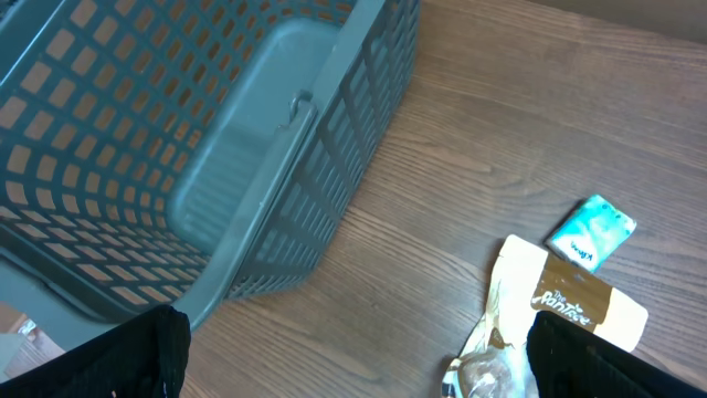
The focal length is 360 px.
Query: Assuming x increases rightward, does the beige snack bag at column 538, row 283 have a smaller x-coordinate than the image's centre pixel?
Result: no
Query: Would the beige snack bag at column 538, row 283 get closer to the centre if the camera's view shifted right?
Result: yes
